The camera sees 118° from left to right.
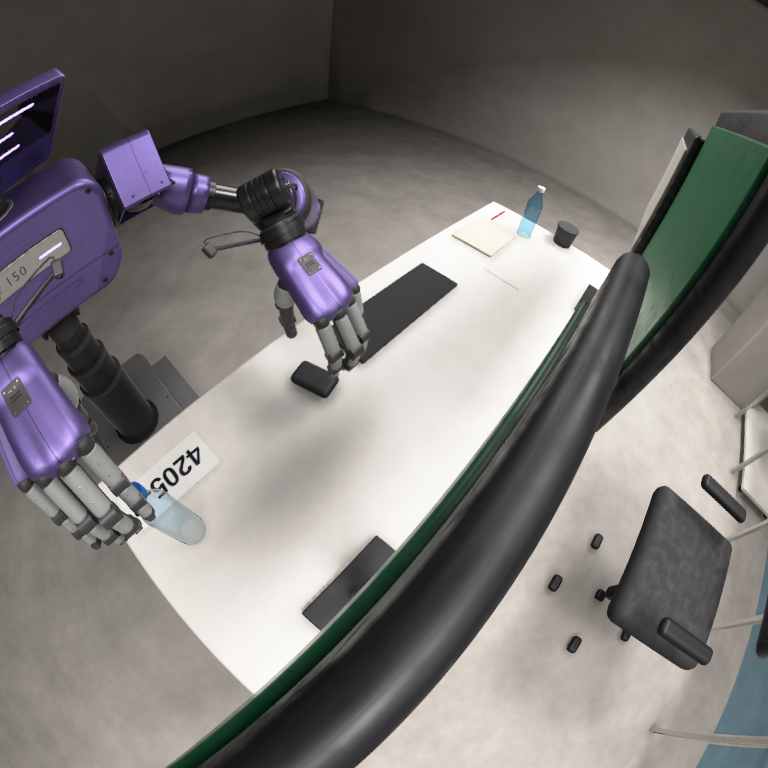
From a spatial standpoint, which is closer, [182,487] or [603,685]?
[182,487]

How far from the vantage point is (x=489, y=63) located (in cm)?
319.7

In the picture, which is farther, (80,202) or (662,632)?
(662,632)

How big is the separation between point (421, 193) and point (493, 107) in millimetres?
2121

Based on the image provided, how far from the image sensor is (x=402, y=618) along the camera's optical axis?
85 millimetres

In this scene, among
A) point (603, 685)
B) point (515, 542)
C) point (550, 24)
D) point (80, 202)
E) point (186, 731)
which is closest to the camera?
point (515, 542)

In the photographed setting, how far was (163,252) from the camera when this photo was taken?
7.470ft

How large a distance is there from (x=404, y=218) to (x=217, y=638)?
9.386ft

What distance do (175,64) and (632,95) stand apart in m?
5.264

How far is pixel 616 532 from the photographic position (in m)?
1.470

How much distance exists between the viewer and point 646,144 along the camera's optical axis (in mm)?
2713

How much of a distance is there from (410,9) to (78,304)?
546.0cm

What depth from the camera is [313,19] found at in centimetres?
358.3

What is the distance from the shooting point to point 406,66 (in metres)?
3.840

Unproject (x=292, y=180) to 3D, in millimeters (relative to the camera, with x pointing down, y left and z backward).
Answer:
(-408, 184, -653)

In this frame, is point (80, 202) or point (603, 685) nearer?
point (80, 202)

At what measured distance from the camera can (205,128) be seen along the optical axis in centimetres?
384.7

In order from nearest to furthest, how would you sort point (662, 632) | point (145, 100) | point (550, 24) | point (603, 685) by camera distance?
point (662, 632), point (603, 685), point (550, 24), point (145, 100)

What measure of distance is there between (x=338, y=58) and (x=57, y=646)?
7.233 meters

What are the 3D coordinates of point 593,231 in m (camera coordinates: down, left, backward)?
(-1.544, -2.121, -3.129)

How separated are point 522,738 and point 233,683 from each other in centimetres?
116.1

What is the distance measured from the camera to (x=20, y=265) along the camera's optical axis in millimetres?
488

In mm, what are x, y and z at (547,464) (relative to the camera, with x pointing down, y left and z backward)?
(26, -53, -111)
